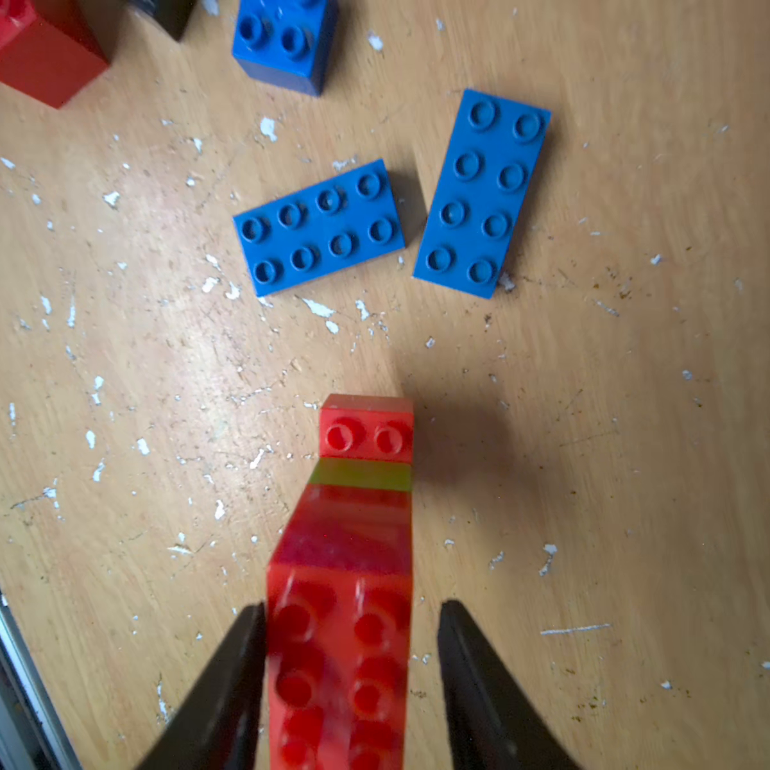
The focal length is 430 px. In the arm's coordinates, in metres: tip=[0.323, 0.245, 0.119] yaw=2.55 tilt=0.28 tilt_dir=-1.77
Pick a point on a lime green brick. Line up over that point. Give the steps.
Lime green brick: at (364, 474)
Where the gripper would land: (343, 628)
Offset right in the image ≈ 0.002 m
Offset up in the image ≈ 0.017 m
Image right, in the arm's axes = (cos(yaw), sin(yaw)) = (cos(2.55), sin(2.55)) = (-0.830, 0.558)
Image up, in the arm's axes = (-sin(yaw), cos(yaw)) = (-0.558, -0.830)
Move = offset right × image right + offset up × image up = 0.002 × (-0.830, 0.558) + 0.017 × (-0.558, -0.830) = (-0.011, -0.013) m
Goal = tip + move = (0.323, 0.245) + (-0.011, -0.013) = (0.312, 0.232) m
Distance to move = √((-0.011)² + (-0.013)²) = 0.017 m
Lined up before moving (within 0.02 m)? 0.017 < 0.02, so yes
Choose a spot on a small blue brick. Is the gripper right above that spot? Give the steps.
Small blue brick: at (497, 129)
Where the gripper would land: (343, 628)
Offset right in the image ≈ 0.044 m
Offset up in the image ≈ 0.120 m
Image right, in the arm's axes = (cos(yaw), sin(yaw)) = (cos(2.55), sin(2.55)) = (-0.830, 0.558)
Image up, in the arm's axes = (-sin(yaw), cos(yaw)) = (-0.558, -0.830)
Move = offset right × image right + offset up × image up = 0.044 × (-0.830, 0.558) + 0.120 × (-0.558, -0.830) = (-0.103, -0.075) m
Goal = tip + move = (0.323, 0.245) + (-0.103, -0.075) = (0.220, 0.170) m
Distance to move = √((-0.103)² + (-0.075)²) = 0.127 m
Lined up (within 0.02 m)? 0.127 ≥ 0.02, so no
